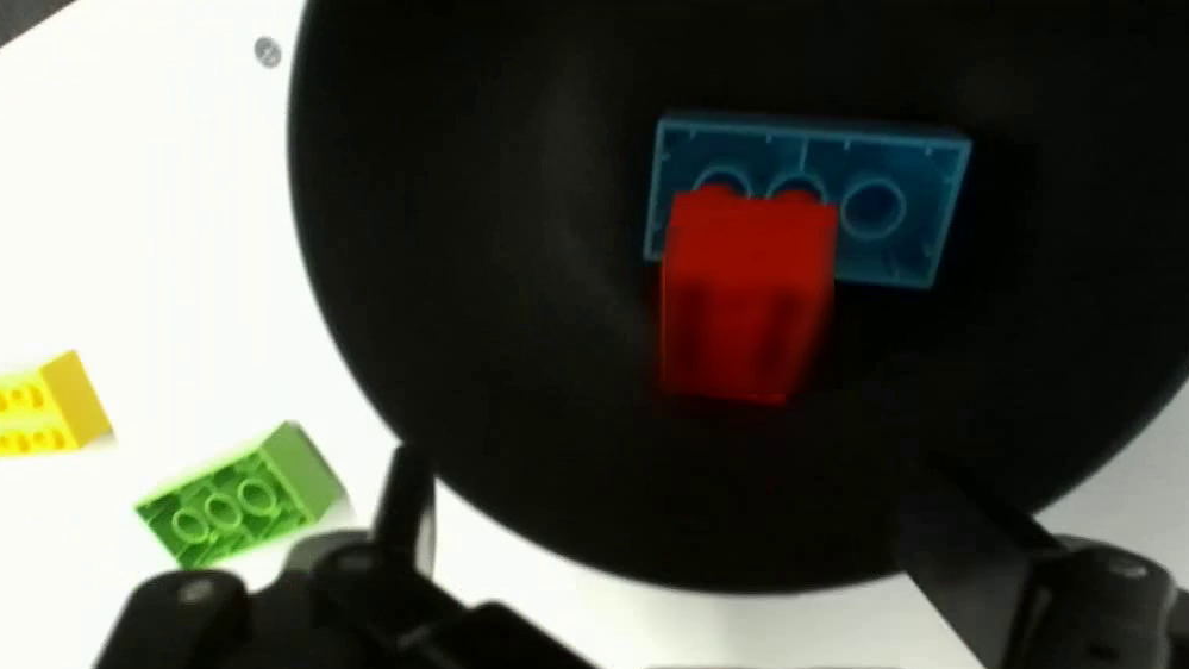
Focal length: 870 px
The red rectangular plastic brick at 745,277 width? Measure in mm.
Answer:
I'd estimate 33 mm.
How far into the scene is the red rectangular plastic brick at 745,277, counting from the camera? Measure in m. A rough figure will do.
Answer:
I'd estimate 0.17 m.
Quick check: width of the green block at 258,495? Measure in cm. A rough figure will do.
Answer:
About 3 cm.
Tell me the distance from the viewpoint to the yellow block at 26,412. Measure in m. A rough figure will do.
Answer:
Depth: 0.30 m.
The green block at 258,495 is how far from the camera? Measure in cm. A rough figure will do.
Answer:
The green block at 258,495 sits about 29 cm away.
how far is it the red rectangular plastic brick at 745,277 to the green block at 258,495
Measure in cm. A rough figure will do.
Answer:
Roughly 18 cm.
